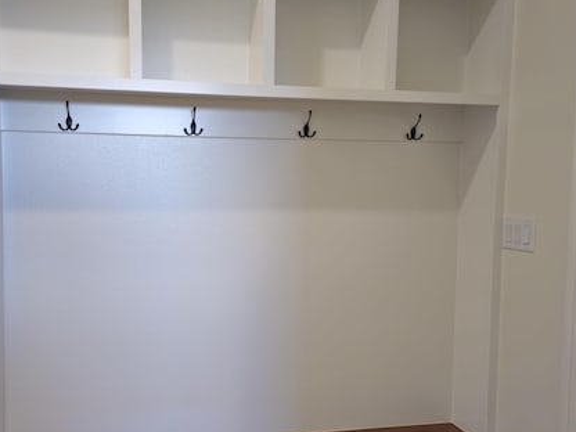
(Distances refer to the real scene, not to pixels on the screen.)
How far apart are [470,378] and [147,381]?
1218 millimetres

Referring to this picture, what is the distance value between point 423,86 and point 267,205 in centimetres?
75

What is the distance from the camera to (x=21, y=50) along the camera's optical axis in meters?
1.85

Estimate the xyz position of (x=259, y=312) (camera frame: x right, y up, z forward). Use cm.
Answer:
(-11, -36, 215)

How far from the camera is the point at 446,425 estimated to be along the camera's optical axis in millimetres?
2326

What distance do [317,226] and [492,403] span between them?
0.89m

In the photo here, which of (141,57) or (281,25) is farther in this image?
(281,25)

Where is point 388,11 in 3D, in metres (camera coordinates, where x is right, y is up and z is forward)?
(0.33, 0.68, 1.99)

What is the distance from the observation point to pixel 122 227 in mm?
1979

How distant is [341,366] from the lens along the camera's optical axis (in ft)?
7.37

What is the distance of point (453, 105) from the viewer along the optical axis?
7.32 feet

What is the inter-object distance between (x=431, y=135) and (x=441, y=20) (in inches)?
17.1

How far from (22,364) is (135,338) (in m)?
0.39

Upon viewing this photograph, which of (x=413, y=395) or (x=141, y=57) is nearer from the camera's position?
(x=141, y=57)

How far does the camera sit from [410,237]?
7.52 feet

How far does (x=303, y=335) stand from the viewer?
86.5 inches

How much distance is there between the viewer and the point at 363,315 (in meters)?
2.26

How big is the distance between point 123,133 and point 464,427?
1698mm

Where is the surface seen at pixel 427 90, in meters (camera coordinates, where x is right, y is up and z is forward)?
(0.52, 0.47, 2.26)

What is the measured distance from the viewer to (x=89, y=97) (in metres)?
1.89
